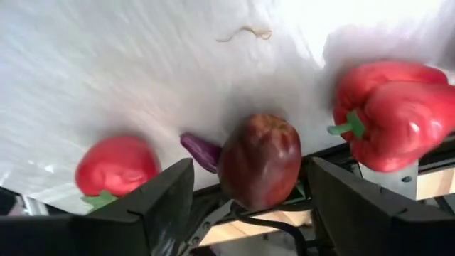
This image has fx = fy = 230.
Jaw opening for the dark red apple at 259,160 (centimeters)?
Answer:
Approximately 7.2 centimeters.
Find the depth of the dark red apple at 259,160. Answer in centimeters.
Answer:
Approximately 16.2 centimeters.
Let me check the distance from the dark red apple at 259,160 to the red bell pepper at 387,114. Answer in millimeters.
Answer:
Approximately 82 millimeters.
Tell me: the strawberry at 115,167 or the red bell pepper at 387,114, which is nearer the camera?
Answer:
The red bell pepper.
